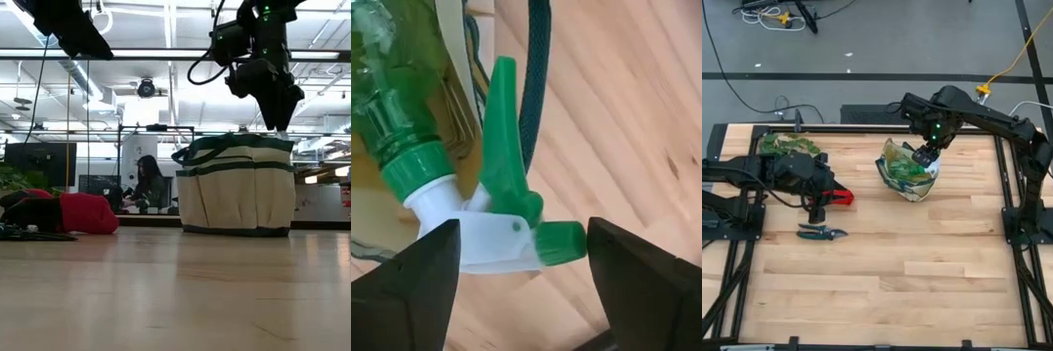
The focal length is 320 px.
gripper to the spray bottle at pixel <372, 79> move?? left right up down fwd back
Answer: 6.1 cm to the left, 4.8 cm up, 3.9 cm forward.
